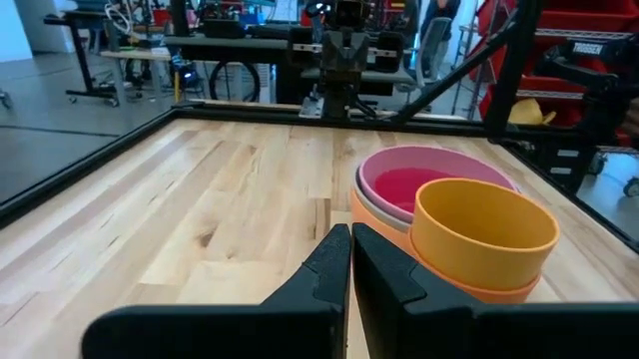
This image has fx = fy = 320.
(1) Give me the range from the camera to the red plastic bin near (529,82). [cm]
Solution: 204.0
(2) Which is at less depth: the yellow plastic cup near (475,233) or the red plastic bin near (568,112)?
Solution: yellow plastic cup
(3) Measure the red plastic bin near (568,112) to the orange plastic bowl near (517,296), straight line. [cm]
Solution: 259.2
